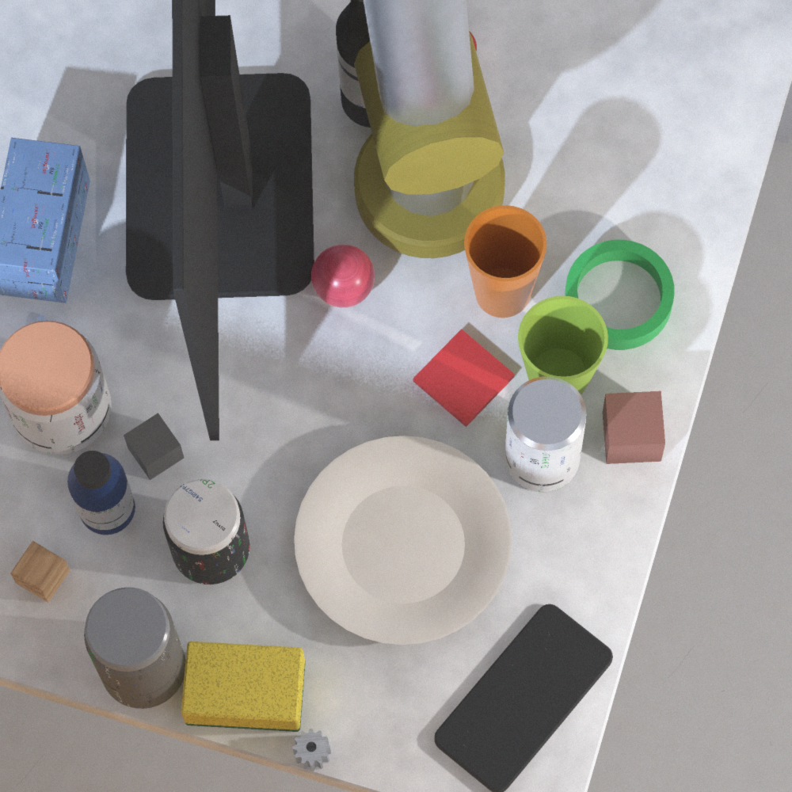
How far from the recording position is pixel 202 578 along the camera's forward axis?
2.350 meters

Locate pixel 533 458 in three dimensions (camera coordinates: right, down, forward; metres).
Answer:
(0.116, 0.053, 2.312)

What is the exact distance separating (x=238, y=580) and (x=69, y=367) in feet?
0.781

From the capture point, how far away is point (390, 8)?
6.831 feet

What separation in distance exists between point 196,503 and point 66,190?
0.325 m

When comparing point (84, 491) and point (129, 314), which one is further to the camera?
point (129, 314)

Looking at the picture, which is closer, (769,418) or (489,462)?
(489,462)

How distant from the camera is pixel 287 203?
248.4 centimetres

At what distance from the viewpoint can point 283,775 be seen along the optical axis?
3229mm

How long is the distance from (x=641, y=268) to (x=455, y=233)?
6.80 inches

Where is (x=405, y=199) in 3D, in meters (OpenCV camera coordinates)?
(0.009, -0.175, 2.432)

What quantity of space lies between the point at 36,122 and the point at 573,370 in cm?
54.9

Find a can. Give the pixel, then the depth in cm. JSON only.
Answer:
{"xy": [544, 433], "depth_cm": 228.7}

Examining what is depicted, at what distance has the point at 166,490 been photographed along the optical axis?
240.3 centimetres

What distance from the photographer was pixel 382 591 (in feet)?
7.758

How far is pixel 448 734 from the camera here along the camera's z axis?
231.7 cm

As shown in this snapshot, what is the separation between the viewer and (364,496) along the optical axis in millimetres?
2394
